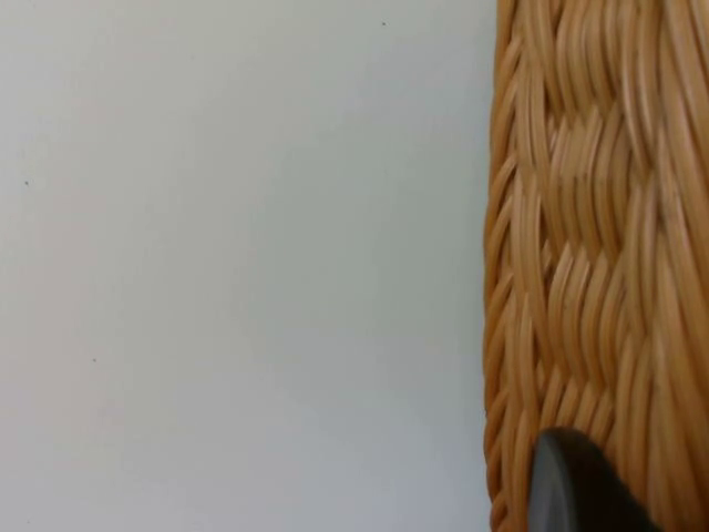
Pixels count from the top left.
the spot at pixel column 42, row 513 depth value (cm): 24.5
the spot at pixel column 137, row 44 camera distance (cm): 26.1
point-to-point distance the spot at pixel column 259, row 479–the spot at pixel column 42, row 513 (cm): 8.0
estimated depth of the spot at pixel column 337, row 287 (cm): 29.3
the spot at pixel column 277, row 350 camera range (cm): 28.1
est. distance the spot at pixel column 337, row 287 to the spot at pixel column 137, row 44 (cm): 12.3
distance camera to the spot at pixel column 17, row 388 (cm): 24.2
